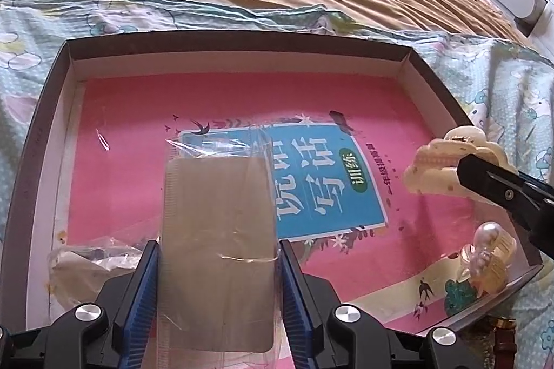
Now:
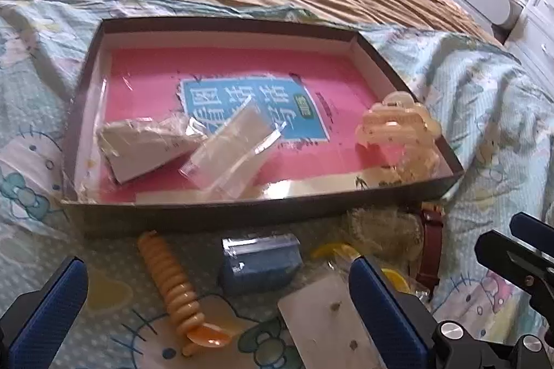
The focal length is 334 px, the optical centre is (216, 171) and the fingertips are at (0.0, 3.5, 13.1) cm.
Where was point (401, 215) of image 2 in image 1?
[472, 343]
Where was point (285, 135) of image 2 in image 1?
[330, 224]
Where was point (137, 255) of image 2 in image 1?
out of view
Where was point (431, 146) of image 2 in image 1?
[507, 226]
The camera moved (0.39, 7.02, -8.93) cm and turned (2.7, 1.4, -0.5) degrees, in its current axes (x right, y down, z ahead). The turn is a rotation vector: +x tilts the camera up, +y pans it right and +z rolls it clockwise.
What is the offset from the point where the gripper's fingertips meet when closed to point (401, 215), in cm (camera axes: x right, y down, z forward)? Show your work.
Same point in image 1: (472, 343)
Lens distortion: too large to triangulate
Depth by eye: about 21.1 cm
Right of the camera: about 13.2 cm
Down from the camera: about 3.2 cm
Offset = (right, down, depth) - fingertips = (13.2, 3.2, 21.1) - (0.0, 3.5, 13.1) = (13.2, -0.3, 8.0) cm
Between the fingers? no
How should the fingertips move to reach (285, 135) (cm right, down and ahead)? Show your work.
Same point in image 1: (330, 224)
Lens distortion: small
Without the rotation = (330, 224) rotated by (-2.7, -1.4, 0.5) degrees = (321, 241)
Parallax in y = 241 - 135 = 106 px
Pixels from centre = 241 - 171 = 70 px
Depth = (focal length * move down - pixels from centre * move ahead) / parallax = (334 * 7.02 - 70 * (-8.93)) / 106 = (2344.68 - (-625.1)) / 106 = 2969.78 / 106 = 28.0 cm
Right of the camera: about 5.9 cm
Down from the camera: about -3.1 cm
Offset = (right, down, depth) - fingertips = (5.9, -3.1, 28.0) - (0.0, 3.5, 13.1) = (5.9, -6.6, 14.9) cm
Between the fingers? no
